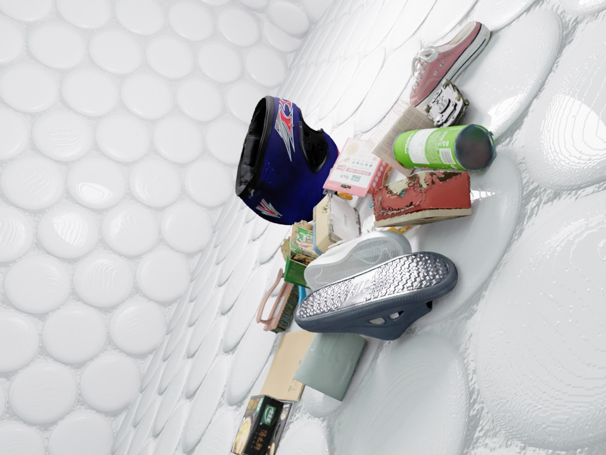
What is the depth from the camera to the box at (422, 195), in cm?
87.4
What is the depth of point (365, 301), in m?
0.805
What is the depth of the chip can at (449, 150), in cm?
93.9
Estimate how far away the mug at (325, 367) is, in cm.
92.6
